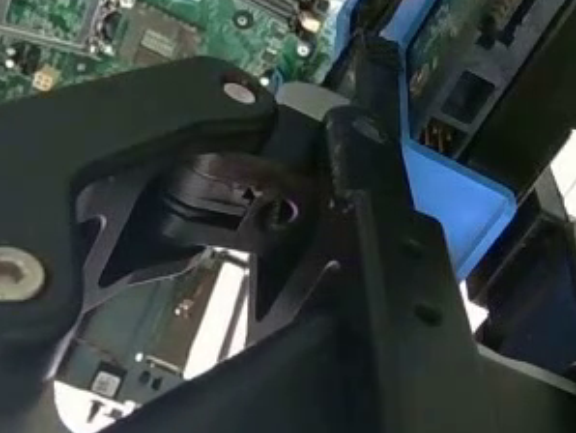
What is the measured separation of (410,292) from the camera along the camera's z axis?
0.081 meters

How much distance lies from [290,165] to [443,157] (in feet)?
0.076

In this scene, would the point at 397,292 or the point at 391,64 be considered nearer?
the point at 397,292

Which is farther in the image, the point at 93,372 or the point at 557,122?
the point at 93,372

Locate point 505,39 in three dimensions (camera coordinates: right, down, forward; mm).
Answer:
(33, -27, 111)

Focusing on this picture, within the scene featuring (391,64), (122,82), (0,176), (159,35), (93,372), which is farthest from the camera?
(159,35)

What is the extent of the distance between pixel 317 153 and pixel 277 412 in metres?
0.050

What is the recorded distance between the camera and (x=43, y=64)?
481 mm

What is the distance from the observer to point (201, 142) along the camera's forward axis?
0.330 feet

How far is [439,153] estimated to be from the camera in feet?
0.379

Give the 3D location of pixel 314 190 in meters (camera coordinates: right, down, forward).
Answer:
(0.004, -0.004, 0.112)

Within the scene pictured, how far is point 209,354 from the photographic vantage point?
47.7 cm

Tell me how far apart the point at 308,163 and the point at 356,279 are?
0.117 ft

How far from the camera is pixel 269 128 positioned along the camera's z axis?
11.2 centimetres

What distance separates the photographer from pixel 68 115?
0.300ft

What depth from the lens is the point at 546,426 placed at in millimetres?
82

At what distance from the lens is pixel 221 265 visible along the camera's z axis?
21.26 inches

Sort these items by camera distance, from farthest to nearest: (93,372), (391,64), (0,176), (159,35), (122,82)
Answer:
(159,35) > (93,372) > (391,64) > (122,82) > (0,176)

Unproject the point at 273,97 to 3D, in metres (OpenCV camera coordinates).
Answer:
(-0.002, -0.018, 0.113)

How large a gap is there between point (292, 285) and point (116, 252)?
0.077ft

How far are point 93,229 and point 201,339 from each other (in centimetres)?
39.3

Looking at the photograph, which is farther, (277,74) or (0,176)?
(277,74)
